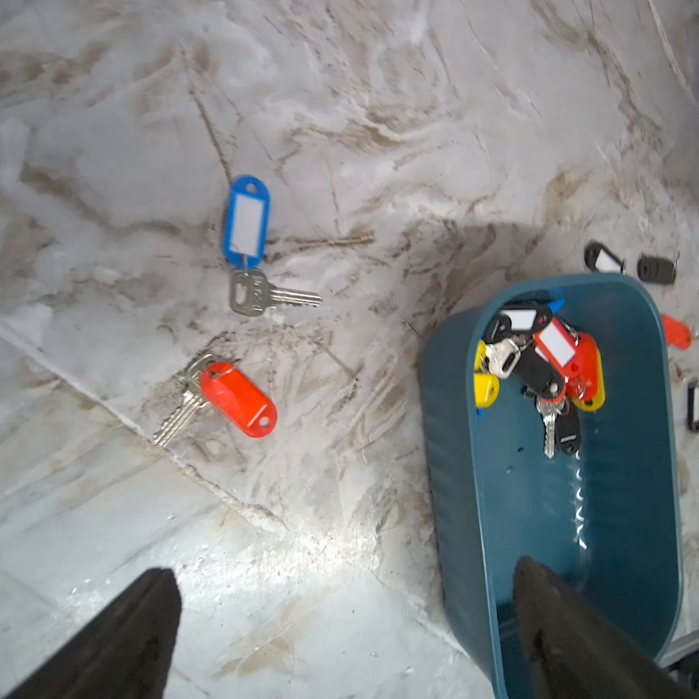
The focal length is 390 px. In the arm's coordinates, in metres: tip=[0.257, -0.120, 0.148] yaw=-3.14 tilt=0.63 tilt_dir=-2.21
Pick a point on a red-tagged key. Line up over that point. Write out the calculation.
Red-tagged key: at (231, 391)
Spot straight below the gripper: (250, 465)
Offset right in the picture ≈ -0.012 m
Offset up in the picture ≈ 0.039 m
Picture right, in the arm's axes = (cos(yaw), sin(yaw)) = (cos(-3.14), sin(-3.14)) = (-1.000, -0.002)
Picture up, in the arm's axes = (-sin(yaw), cos(yaw)) = (0.002, -1.000)
Move = offset right × picture right + offset up × picture up = -0.012 × (-1.000, -0.002) + 0.039 × (0.002, -1.000) = (0.012, -0.039) m
Target = tip + move = (0.257, -0.120) + (0.012, -0.039) = (0.269, -0.159) m
Length of the move = √(0.012² + (-0.039)²) = 0.041 m
Lined up before moving (within 0.02 m)? 0.041 ≥ 0.02, so no
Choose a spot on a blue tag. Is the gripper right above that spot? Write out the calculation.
Blue tag: at (246, 216)
Spot straight below the gripper: (250, 465)
Offset right in the picture ≈ -0.004 m
Offset up in the picture ≈ 0.127 m
Picture right, in the arm's axes = (cos(yaw), sin(yaw)) = (cos(-3.14), sin(-3.14)) = (-1.000, -0.002)
Picture up, in the arm's axes = (-sin(yaw), cos(yaw)) = (0.002, -1.000)
Move = offset right × picture right + offset up × picture up = -0.004 × (-1.000, -0.002) + 0.127 × (0.002, -1.000) = (0.004, -0.127) m
Target = tip + move = (0.257, -0.120) + (0.004, -0.127) = (0.261, -0.247) m
Length of the move = √(0.004² + (-0.127)²) = 0.127 m
Lined up (within 0.02 m)? 0.127 ≥ 0.02, so no
